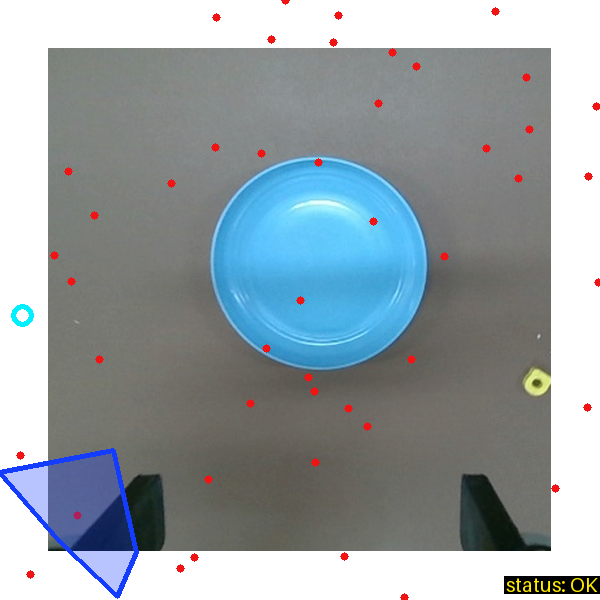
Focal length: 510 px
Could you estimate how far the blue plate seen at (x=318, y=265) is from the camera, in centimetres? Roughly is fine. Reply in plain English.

That's 48 centimetres.

